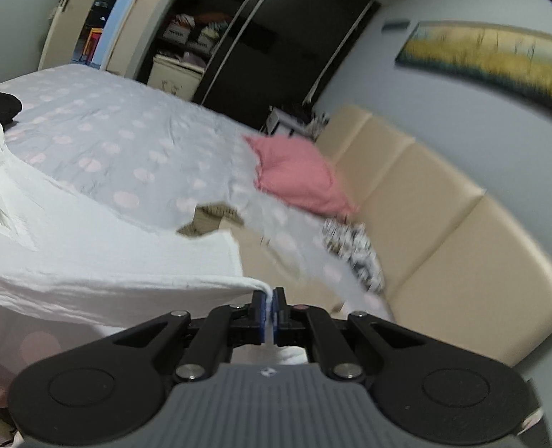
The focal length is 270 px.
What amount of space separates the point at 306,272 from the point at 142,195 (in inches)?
20.71

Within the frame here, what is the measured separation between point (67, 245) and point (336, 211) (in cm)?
99.7

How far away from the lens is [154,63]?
2.169 metres

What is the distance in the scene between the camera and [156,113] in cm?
116.3

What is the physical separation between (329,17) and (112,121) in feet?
7.418

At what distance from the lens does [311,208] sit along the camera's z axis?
1.133m

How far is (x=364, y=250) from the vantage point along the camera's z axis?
0.981 meters

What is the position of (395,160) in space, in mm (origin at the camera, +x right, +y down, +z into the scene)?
(528, -282, 1092)

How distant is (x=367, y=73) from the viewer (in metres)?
1.769

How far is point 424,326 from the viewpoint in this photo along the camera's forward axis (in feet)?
2.329

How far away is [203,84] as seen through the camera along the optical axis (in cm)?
228.3

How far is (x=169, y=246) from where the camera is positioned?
1.903 feet

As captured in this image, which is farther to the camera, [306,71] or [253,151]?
[306,71]

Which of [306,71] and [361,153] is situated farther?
[306,71]

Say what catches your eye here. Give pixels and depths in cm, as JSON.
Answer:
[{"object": "bed", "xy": [106, 139], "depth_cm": 76.8}, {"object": "beige headboard", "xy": [435, 211], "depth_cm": 82.2}]

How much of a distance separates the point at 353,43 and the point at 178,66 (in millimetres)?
1751

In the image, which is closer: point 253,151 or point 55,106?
point 55,106

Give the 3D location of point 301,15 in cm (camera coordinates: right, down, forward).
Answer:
(24.9, -197.4, 197.1)
